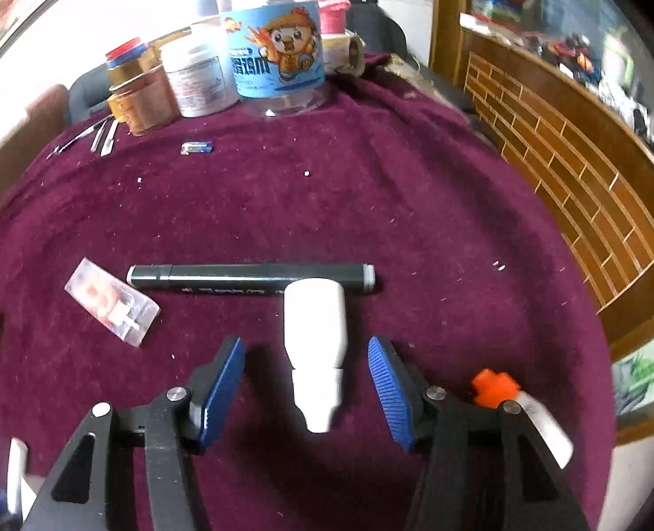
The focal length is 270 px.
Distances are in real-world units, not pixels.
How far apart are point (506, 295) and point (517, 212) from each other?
2.15 inches

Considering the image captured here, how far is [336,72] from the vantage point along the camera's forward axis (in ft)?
0.881

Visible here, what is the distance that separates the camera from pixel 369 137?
0.214m

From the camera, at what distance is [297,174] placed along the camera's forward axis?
0.648 ft

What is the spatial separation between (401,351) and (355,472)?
0.062 m

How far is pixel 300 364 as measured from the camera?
107 mm

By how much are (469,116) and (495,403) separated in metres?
1.031

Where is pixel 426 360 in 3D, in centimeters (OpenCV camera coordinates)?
(5.0, 4.6, 12.2)

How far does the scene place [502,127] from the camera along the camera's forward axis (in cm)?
69.1

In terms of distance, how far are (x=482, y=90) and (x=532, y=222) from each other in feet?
3.220

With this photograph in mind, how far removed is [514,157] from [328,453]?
3.056 feet

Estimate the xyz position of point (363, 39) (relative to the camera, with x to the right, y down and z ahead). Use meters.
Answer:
(0.188, -0.999, 0.892)

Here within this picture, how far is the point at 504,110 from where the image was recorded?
64.8 centimetres

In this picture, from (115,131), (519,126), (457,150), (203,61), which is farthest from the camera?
(519,126)

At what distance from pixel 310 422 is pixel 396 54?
1443mm

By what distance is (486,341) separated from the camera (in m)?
0.125

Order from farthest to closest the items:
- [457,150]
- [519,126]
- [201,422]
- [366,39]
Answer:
[366,39] → [519,126] → [457,150] → [201,422]

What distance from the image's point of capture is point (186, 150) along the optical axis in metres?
0.222

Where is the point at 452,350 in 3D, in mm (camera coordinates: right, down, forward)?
(65, 43, 124)

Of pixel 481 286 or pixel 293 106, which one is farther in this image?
pixel 293 106

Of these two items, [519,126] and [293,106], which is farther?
[519,126]

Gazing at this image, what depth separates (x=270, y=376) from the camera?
0.119 metres

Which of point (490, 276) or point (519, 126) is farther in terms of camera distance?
point (519, 126)
